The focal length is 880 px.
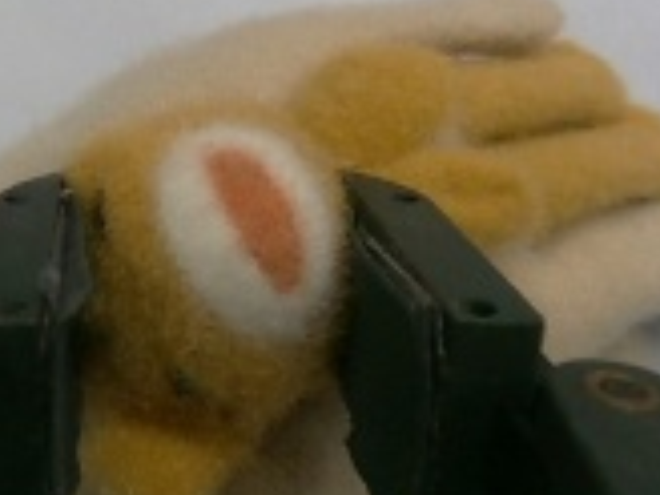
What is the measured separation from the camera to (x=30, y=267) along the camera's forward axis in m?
0.075

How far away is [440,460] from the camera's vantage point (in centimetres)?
7.6

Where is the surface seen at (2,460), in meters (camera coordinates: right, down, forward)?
(-0.027, 0.018, 0.069)

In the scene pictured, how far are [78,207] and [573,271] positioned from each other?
0.080 m

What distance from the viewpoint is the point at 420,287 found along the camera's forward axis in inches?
3.16

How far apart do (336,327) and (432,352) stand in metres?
0.015

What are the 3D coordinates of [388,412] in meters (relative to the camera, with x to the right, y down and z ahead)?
(0.005, 0.015, 0.082)

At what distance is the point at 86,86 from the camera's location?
17.4cm

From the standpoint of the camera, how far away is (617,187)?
14.3 centimetres

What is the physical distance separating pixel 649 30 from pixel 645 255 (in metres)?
0.088

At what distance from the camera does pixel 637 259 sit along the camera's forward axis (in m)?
0.147

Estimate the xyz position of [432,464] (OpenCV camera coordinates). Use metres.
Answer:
(0.008, 0.018, 0.076)

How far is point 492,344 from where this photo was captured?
75 millimetres

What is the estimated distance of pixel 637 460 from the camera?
2.62 inches

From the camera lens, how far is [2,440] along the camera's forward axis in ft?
0.224
